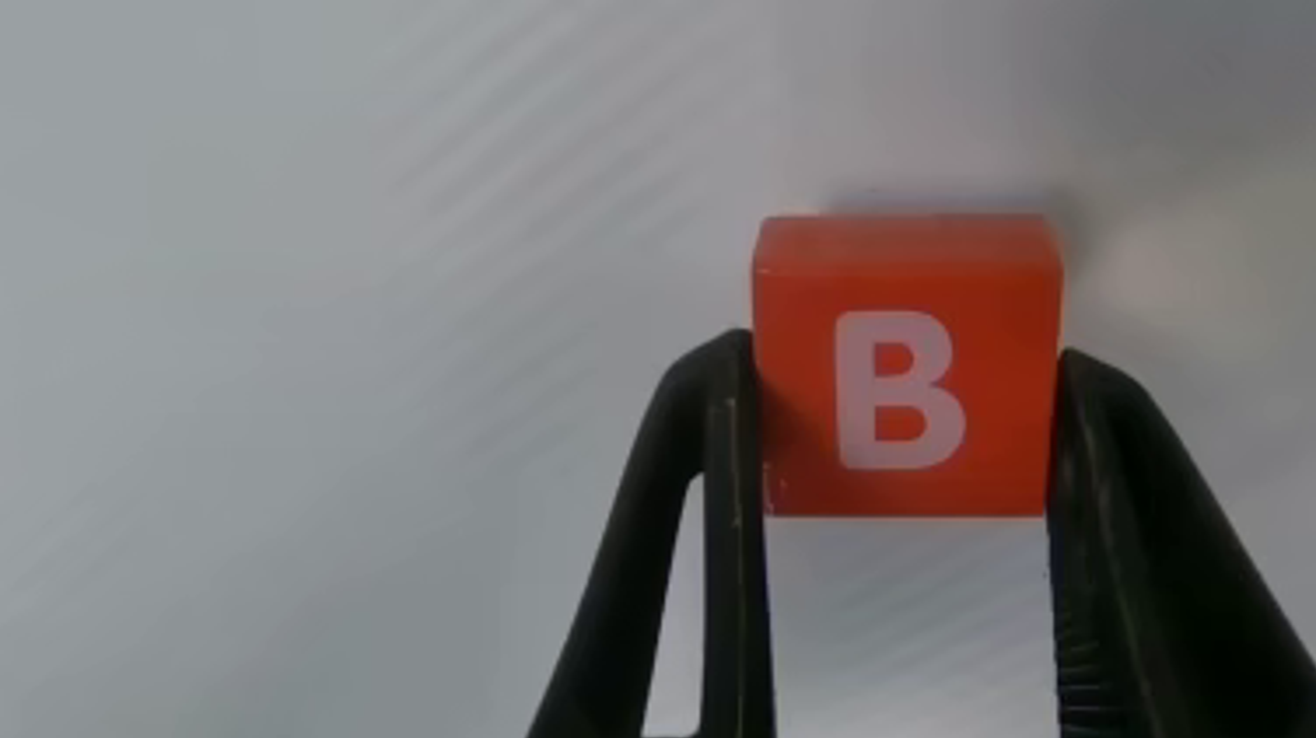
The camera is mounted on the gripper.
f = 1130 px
<question>Tell me the width of the block in the real world. Measure in millimetres.</question>
<answer>30 mm</answer>
<question>What distance is the block from the camera at in millimetres?</question>
<answer>112 mm</answer>
